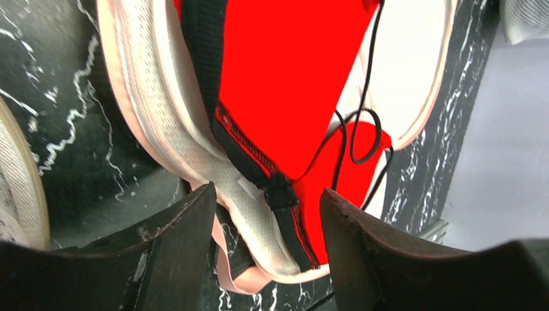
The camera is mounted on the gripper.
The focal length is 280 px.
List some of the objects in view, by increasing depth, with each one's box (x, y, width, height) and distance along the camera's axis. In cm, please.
- beige mesh shoe: [0, 97, 49, 152]; 11.0 cm
- beige mesh shoe: [354, 0, 104, 150]; 31.2 cm

